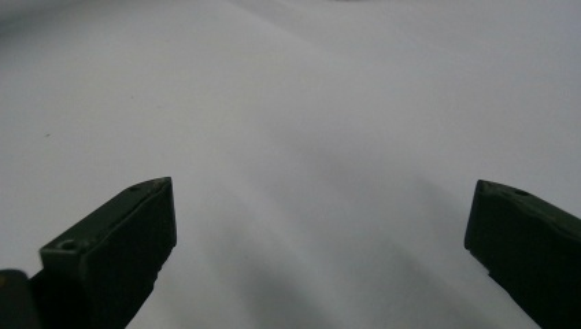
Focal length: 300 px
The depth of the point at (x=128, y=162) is 16 centimetres.
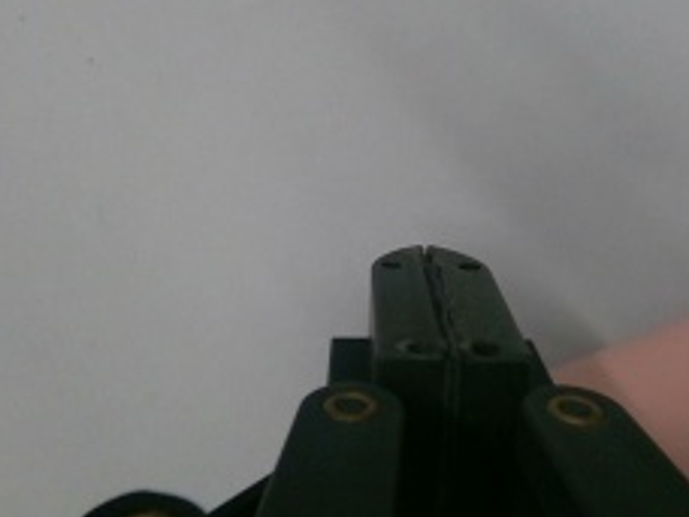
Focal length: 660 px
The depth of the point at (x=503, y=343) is 8 centimetres.
